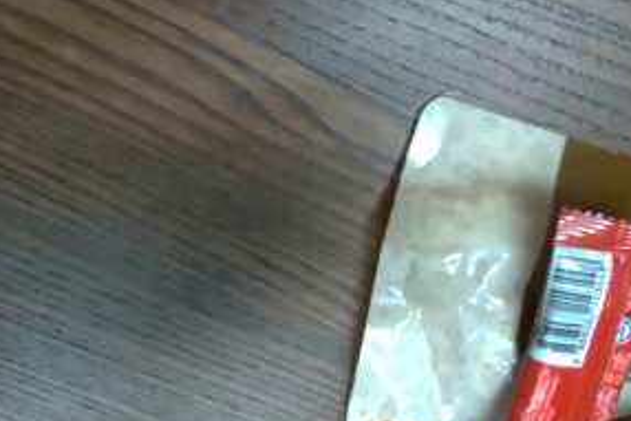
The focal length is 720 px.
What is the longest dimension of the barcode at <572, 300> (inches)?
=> 1.3 in
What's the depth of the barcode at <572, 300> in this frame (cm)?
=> 19.1 cm
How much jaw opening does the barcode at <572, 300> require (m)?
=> 0.015 m
